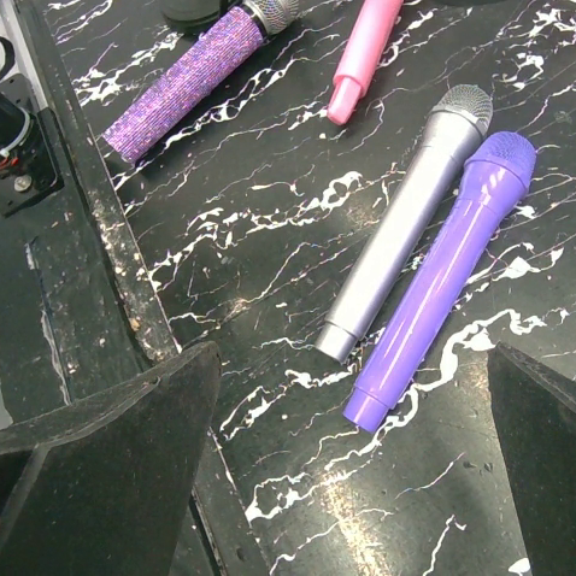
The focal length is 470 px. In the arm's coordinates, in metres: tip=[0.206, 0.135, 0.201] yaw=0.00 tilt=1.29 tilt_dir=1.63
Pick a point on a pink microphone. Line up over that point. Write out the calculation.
Pink microphone: pixel (375, 22)
Spot straight below the gripper: (409, 432)
Error right in the picture ≈ -0.011 m
Error up in the picture ≈ 0.354 m
Picture right, in the arm's axes = (cos(yaw), sin(yaw)) = (cos(0.00), sin(0.00)) = (1.000, 0.000)
Picture up, in the arm's axes = (-sin(yaw), cos(yaw)) = (0.000, 1.000)
Move = error right * picture right + error up * picture up = -0.011 * (1.000, 0.000) + 0.354 * (0.000, 1.000) = (-0.011, 0.354) m
Target = tip + move = (0.206, 0.135) + (-0.011, 0.354) = (0.195, 0.489) m
Distance to move = sqrt((-0.011)^2 + 0.354^2) = 0.354 m
Lined up before the move (within 0.02 m)? 0.354 >= 0.02, so no
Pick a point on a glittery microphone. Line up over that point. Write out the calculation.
Glittery microphone: pixel (236, 36)
Spot straight below the gripper: (409, 432)
Error right in the picture ≈ -0.146 m
Error up in the picture ≈ 0.367 m
Picture right, in the arm's axes = (cos(yaw), sin(yaw)) = (cos(0.00), sin(0.00)) = (1.000, 0.000)
Picture up, in the arm's axes = (-sin(yaw), cos(yaw)) = (0.000, 1.000)
Move = error right * picture right + error up * picture up = -0.146 * (1.000, 0.000) + 0.367 * (0.000, 1.000) = (-0.146, 0.367) m
Target = tip + move = (0.206, 0.135) + (-0.146, 0.367) = (0.060, 0.502) m
Distance to move = sqrt((-0.146)^2 + 0.367^2) = 0.395 m
Lined up before the move (within 0.02 m)? 0.395 >= 0.02, so no
